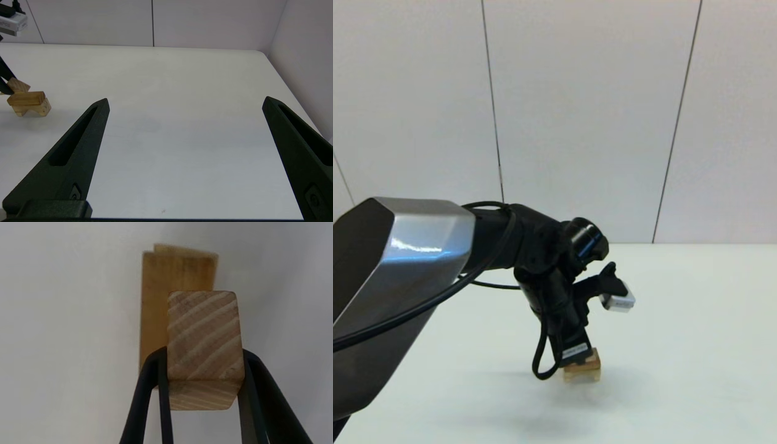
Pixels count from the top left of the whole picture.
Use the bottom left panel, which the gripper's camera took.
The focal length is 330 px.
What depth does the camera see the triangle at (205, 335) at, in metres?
About 0.11 metres from the camera.
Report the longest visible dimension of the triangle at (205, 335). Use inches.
Maybe 2 inches.
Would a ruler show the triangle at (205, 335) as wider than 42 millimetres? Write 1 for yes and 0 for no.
0
